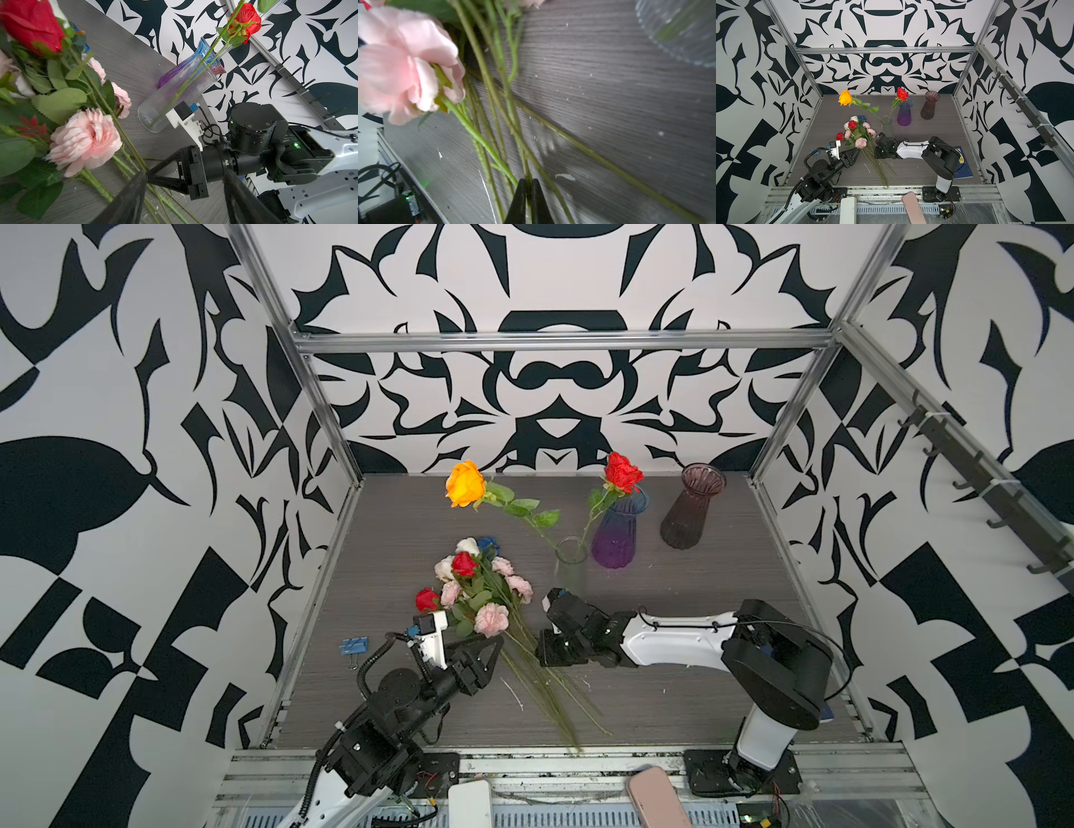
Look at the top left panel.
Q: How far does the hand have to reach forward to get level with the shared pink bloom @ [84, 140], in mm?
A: Approx. 39 mm.
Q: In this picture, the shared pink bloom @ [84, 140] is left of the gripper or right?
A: left
